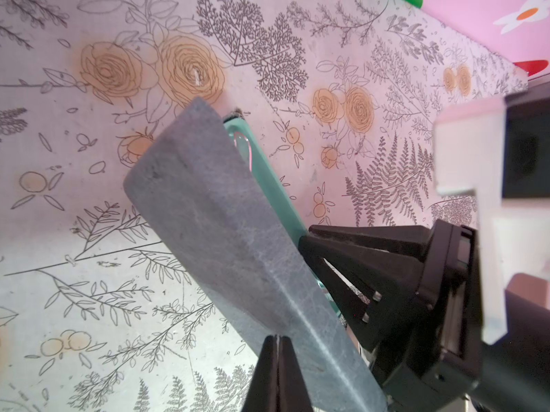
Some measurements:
Prompt: Which has the larger depth value, the spot at pixel <106, 270> or the spot at pixel <503, 154>?
(A) the spot at pixel <503, 154> (B) the spot at pixel <106, 270>
Response: B

Prompt: What is the true 3D distance from the spot at pixel <503, 154> to the spot at pixel <344, 259>?
(A) 5.7 cm (B) 8.3 cm
Response: B

Prompt: Depth-wise, the spot at pixel <418, 196> or the spot at pixel <135, 376>: which comes first?
(A) the spot at pixel <418, 196> (B) the spot at pixel <135, 376>
Response: B

